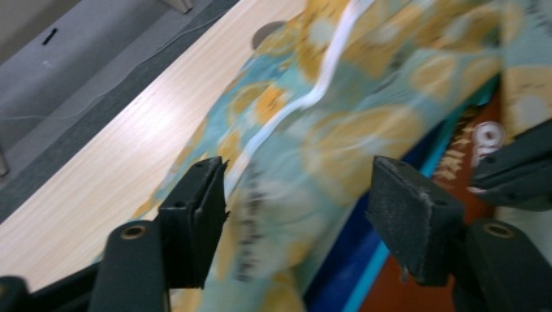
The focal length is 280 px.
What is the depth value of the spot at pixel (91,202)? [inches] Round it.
11 inches
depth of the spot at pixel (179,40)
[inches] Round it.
54 inches
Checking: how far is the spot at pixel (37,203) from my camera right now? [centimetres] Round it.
29 centimetres
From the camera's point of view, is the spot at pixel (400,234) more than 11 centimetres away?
no
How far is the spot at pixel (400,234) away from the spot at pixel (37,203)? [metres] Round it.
0.35 metres
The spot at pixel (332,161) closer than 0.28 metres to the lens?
yes
